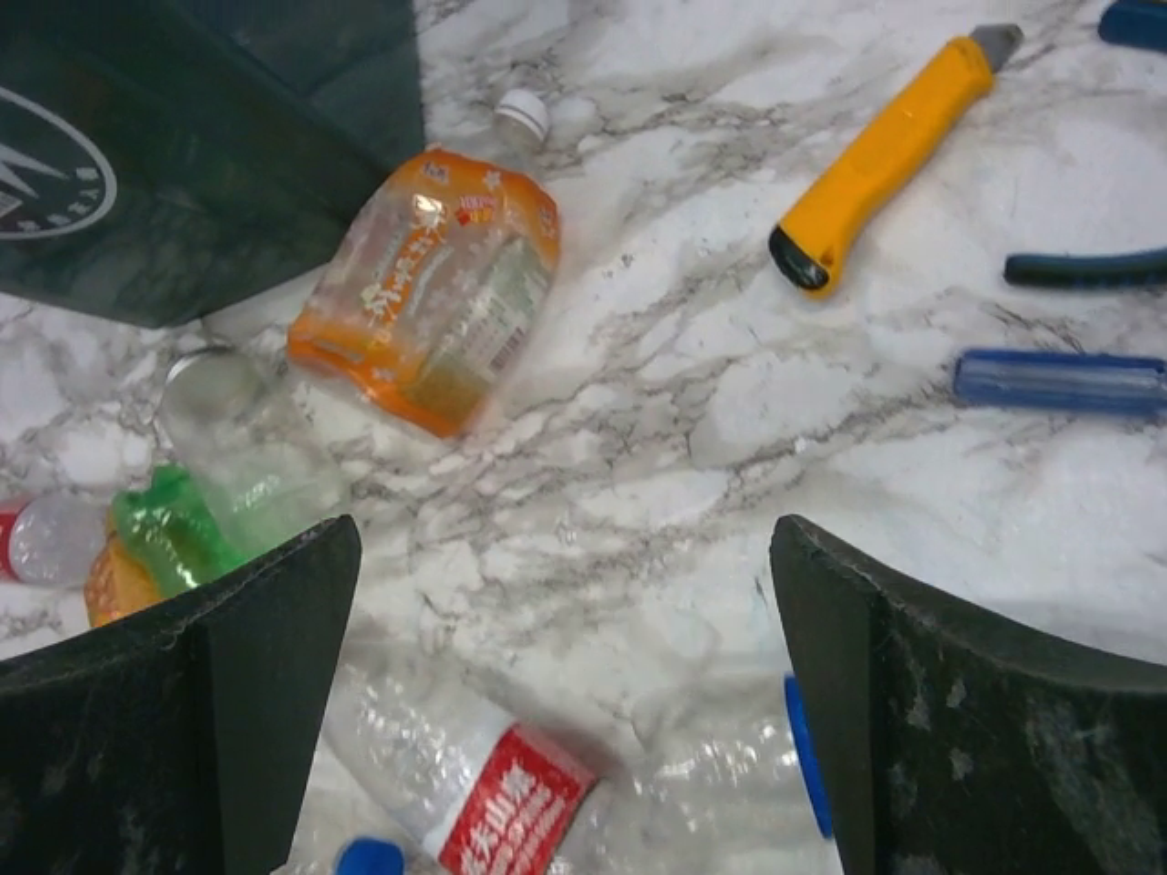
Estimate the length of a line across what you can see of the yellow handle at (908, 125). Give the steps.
Real span ≈ 12.5 cm
Endpoints: (790, 278), (973, 42)
Span in the image = sqrt((973 - 790)^2 + (278 - 42)^2) = 299 px
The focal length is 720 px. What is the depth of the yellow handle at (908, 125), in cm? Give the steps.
Depth = focal length * real span / span in the image = 720 * 12.5 / 299 = 30.1 cm
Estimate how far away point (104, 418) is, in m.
0.549
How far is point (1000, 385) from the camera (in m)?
0.275
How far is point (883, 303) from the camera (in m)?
0.313
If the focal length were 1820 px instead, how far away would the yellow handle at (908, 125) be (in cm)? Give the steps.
Depth = focal length * real span / span in the image = 1820 * 12.5 / 299 = 76.1 cm
